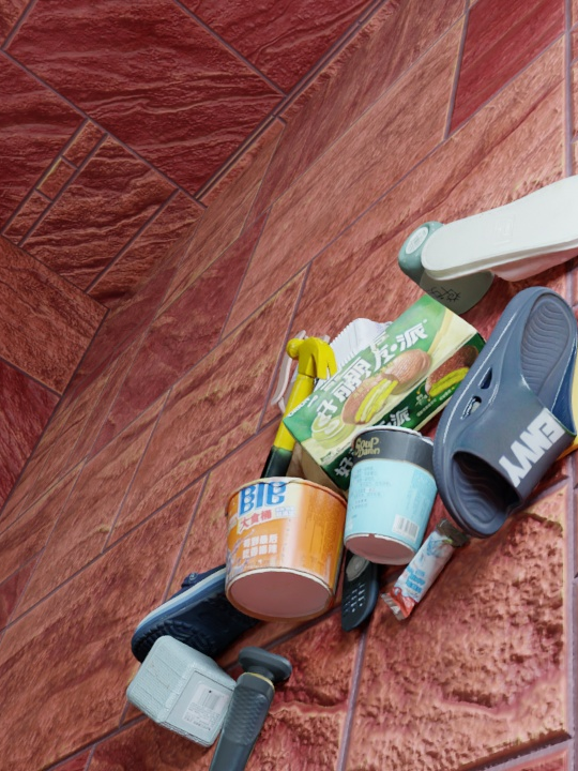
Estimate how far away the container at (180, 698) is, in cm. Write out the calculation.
Opposite edges: (139, 666), (226, 714)
Actual span across the view ≈ 11.8 cm
Span in pixels = sqrt((226 - 139)^2 + (714 - 666)^2) = 99 px
Focal length ≈ 980 px
Distance = focal length * actual span / span in pixels = 980 * 11.8 / 99 = 116.8 cm
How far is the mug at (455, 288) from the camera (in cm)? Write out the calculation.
Opposite edges: (409, 235), (478, 302)
Actual span across the view ≈ 12.5 cm
Span in pixels = sqrt((478 - 409)^2 + (302 - 235)^2) = 96 px
Distance = focal length * actual span / span in pixels = 980 * 12.5 / 96 = 127.6 cm
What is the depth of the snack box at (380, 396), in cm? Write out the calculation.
Opposite edges: (305, 455), (470, 324)
Actual span across the view ≈ 24.7 cm
Span in pixels = sqrt((470 - 305)^2 + (455 - 324)^2) = 211 px
Distance = focal length * actual span / span in pixels = 980 * 24.7 / 211 = 114.7 cm
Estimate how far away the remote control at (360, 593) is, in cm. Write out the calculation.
Opposite edges: (359, 555), (350, 631)
Actual span across the view ≈ 8.1 cm
Span in pixels = sqrt((359 - 350)^2 + (631 - 555)^2) = 77 px
Distance = focal length * actual span / span in pixels = 980 * 8.1 / 77 = 103.1 cm
